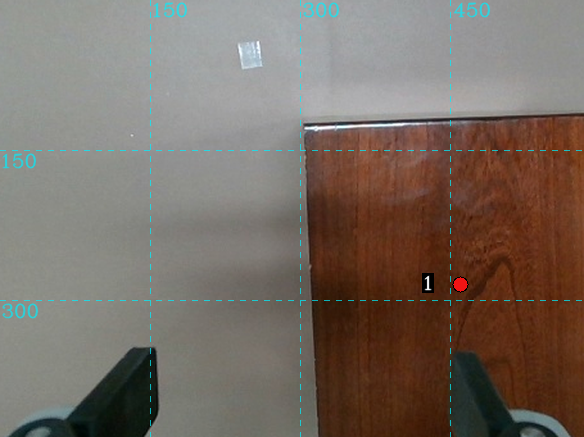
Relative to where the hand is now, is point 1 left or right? right
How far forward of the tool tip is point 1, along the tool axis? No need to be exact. roughly 24 cm
